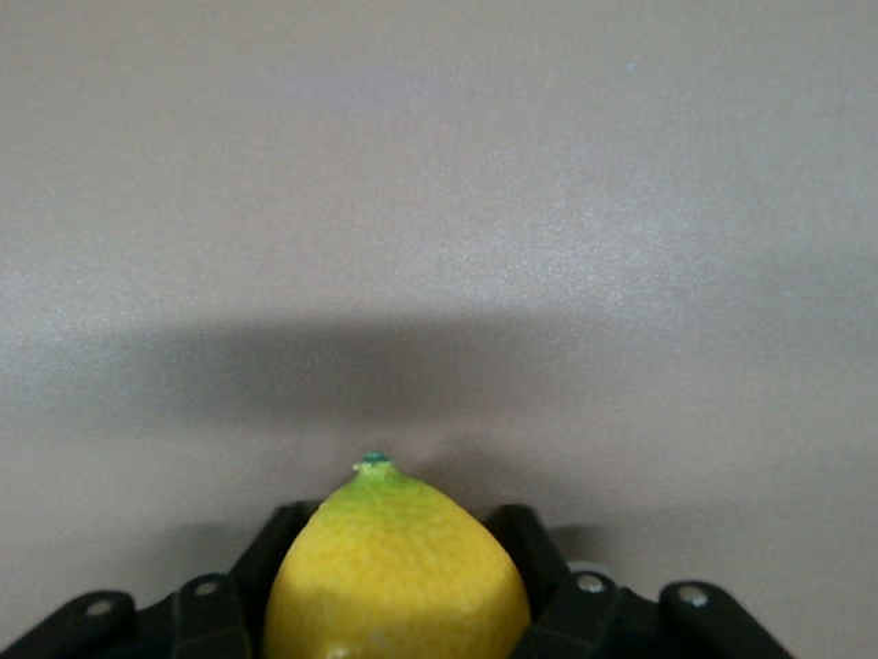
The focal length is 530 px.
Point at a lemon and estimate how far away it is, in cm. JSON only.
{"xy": [391, 573], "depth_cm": 10.9}
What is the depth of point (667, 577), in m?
0.143
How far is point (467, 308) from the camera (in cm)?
14.1
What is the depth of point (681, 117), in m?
0.139
